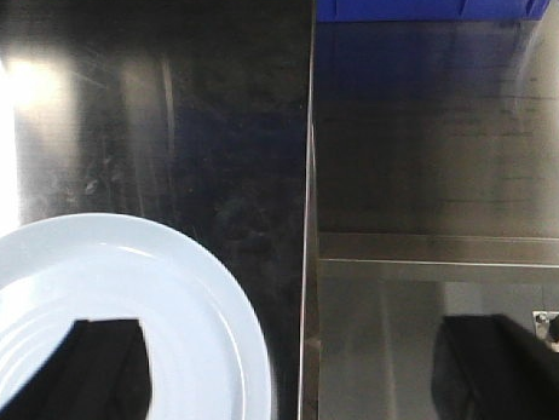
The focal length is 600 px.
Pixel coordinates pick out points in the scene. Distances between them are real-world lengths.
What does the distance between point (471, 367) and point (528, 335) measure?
0.044ft

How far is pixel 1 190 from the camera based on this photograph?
1.079 feet

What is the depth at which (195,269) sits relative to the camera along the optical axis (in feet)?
0.930

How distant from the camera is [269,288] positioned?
0.292 m

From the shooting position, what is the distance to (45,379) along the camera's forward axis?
0.094 metres

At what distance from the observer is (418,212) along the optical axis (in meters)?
0.774

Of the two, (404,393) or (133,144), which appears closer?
(133,144)

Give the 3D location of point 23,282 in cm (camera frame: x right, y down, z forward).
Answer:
(-12.3, 3.5, 29.4)

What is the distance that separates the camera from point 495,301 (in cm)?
111.4

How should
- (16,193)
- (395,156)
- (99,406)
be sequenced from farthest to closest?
(395,156) > (16,193) > (99,406)

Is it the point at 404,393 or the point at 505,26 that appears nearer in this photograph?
the point at 505,26

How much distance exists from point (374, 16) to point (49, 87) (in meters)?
0.694

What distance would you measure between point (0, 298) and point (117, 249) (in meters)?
0.058

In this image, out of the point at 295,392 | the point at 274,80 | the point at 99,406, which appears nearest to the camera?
the point at 99,406

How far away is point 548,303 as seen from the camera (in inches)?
43.01

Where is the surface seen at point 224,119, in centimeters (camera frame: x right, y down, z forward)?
(-3.2, -5.2, 34.5)

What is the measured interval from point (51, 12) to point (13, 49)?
1.44 inches

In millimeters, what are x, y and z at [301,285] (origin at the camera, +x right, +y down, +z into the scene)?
(11, 36, 292)

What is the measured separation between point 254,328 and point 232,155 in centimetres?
10.9

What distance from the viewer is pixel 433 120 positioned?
855mm

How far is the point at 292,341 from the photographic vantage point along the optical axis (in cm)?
27.9

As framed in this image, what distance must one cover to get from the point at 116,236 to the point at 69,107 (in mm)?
106

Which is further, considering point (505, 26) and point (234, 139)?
point (505, 26)
